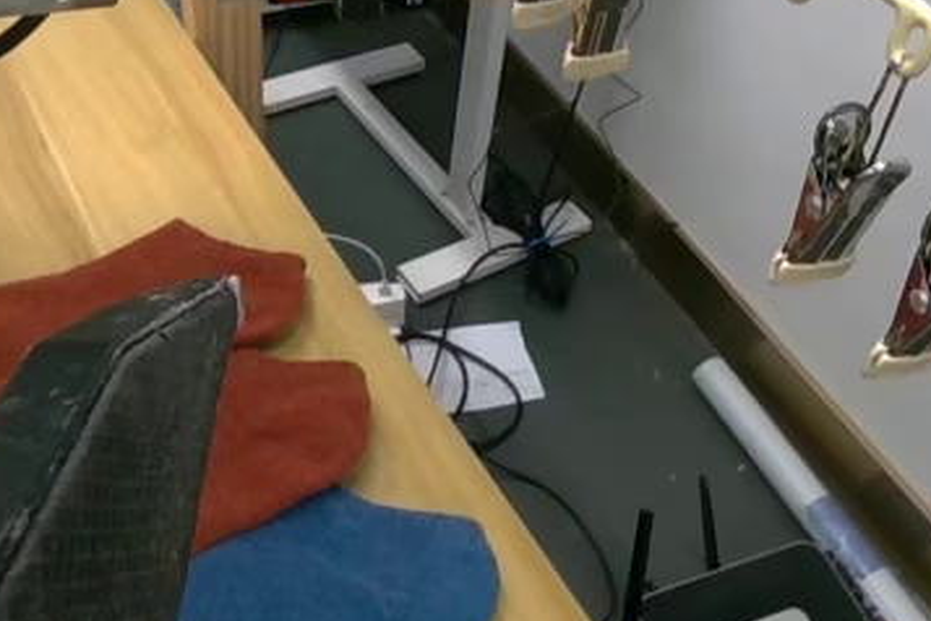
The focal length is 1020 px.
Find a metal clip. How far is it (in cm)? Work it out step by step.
Location: (848, 189)
Endpoints: (809, 165), (894, 192)
Size in pixels = √((894 - 809)² + (192 - 165)²) = 89 px
Real size ≈ 2.8 cm
Depth = focal length × real size / size in pixels = 1020 × 2.8 / 89 = 32.1 cm
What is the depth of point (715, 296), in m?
1.324
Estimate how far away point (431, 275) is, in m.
1.322
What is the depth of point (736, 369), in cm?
131.7
